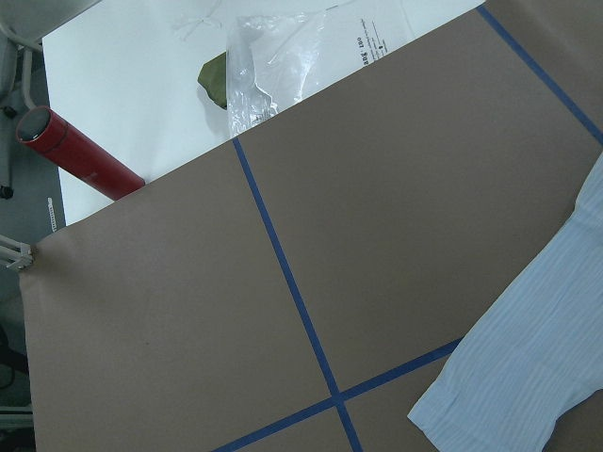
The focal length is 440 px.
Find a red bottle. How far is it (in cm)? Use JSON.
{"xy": [42, 131], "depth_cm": 62.3}
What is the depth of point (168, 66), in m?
0.929
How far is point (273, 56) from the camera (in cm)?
80.5
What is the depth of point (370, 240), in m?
0.542
